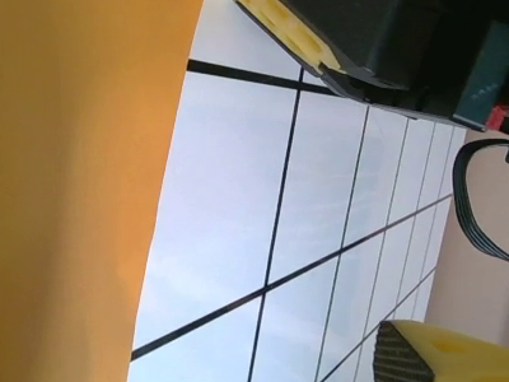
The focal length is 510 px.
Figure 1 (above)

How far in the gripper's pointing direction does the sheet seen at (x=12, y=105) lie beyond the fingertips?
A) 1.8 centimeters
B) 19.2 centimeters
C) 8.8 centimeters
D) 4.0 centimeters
D)
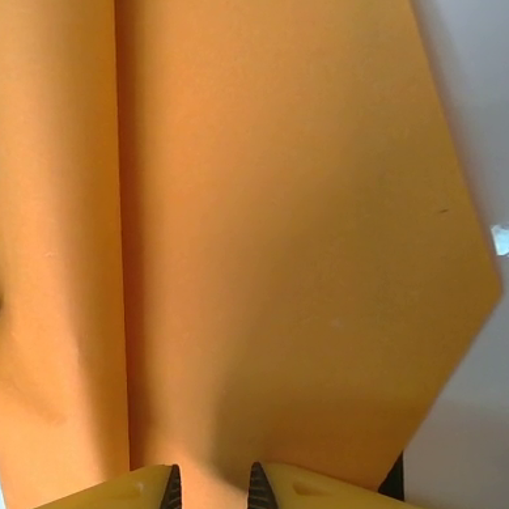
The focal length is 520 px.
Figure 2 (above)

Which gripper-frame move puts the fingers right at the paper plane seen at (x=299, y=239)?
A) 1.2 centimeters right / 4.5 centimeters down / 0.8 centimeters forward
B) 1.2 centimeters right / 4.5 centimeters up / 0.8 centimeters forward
B)
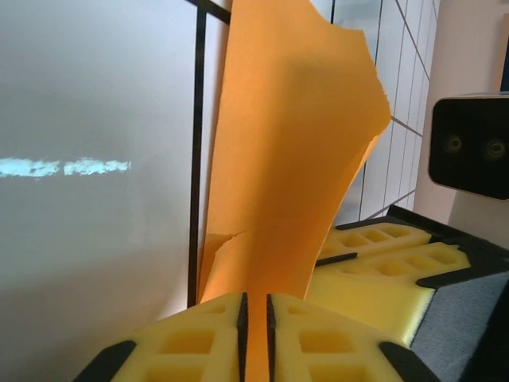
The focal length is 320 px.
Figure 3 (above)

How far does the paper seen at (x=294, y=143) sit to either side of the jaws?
1.4 centimeters right
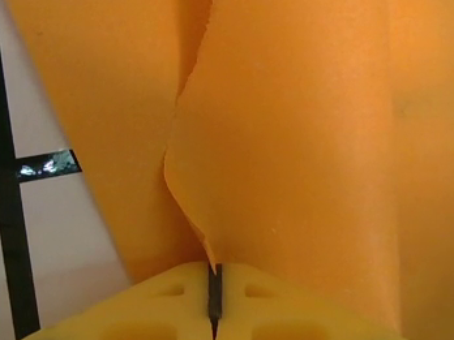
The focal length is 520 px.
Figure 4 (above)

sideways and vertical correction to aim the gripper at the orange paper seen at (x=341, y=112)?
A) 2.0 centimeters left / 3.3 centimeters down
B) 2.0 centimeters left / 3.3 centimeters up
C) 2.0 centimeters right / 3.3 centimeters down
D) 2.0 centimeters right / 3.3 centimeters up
D)
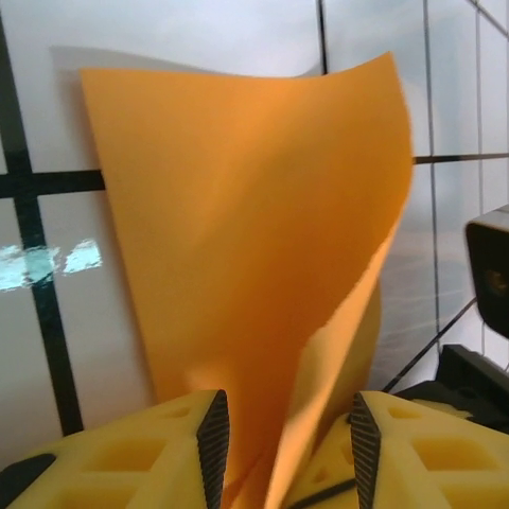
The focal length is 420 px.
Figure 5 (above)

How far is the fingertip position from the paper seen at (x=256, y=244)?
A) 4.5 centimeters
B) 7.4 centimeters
A)
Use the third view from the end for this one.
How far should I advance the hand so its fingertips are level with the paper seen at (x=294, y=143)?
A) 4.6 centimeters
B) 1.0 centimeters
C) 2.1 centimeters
A)
